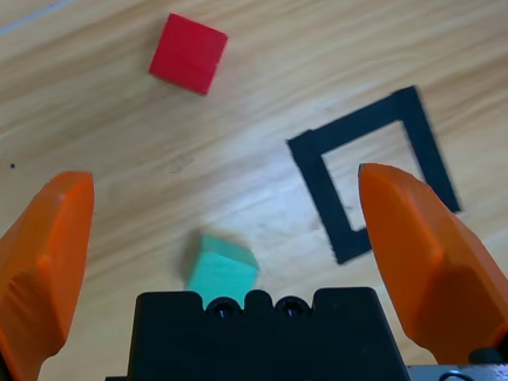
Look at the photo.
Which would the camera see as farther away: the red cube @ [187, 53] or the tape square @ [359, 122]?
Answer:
Probably the tape square.
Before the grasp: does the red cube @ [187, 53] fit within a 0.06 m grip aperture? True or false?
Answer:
true
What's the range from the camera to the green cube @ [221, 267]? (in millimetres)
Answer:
I'd say 302 mm.
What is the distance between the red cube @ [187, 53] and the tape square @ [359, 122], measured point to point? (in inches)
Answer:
About 5.4 in, straight-line.
